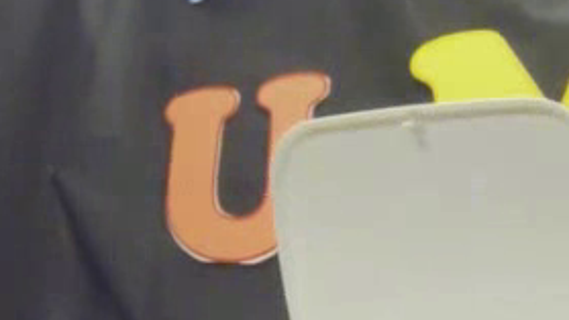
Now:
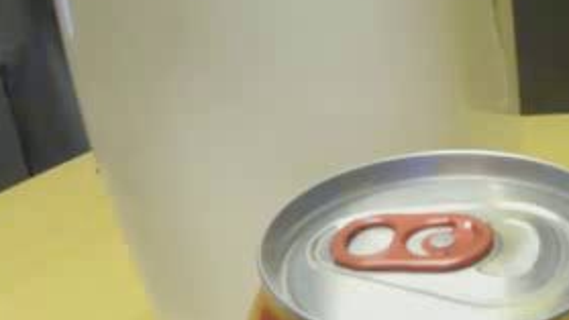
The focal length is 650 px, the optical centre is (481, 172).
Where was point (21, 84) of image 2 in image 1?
out of view
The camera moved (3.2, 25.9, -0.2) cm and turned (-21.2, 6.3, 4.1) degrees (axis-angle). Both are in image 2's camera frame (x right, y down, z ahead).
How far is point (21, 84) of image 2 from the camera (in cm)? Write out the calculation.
Match in image 1: out of view, so can't triangulate
Estimated depth ≈ 97.6 cm
